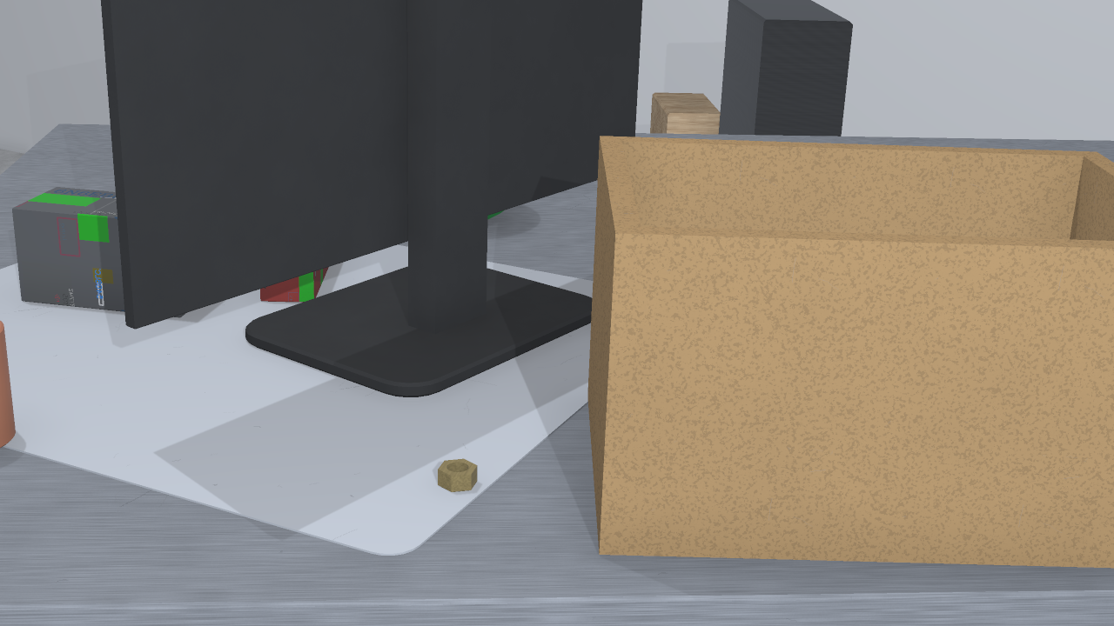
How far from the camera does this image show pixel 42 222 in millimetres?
996

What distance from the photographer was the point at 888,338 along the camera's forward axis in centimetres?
66.7

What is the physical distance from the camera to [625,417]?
0.681m

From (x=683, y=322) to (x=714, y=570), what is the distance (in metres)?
0.130

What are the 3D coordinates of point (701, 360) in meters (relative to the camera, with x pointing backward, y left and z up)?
(-0.670, -0.070, -0.023)

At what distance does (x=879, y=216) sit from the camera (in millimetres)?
841

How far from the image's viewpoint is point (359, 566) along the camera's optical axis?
0.690 metres

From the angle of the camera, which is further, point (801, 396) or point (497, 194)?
point (497, 194)

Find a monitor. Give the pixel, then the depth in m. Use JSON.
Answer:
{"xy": [359, 165], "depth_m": 0.899}

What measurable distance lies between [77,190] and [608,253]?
519 mm

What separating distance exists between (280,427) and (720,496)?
0.932 ft

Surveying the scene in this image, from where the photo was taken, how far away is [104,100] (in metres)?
4.593

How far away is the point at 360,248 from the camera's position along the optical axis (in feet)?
3.013

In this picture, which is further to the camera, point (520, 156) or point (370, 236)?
point (520, 156)

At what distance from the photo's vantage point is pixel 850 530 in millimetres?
703

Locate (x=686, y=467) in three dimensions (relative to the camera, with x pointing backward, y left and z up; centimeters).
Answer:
(-69.0, -6.4, -7.6)

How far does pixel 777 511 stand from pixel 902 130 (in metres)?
2.804

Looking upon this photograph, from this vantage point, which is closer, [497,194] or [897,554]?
[897,554]
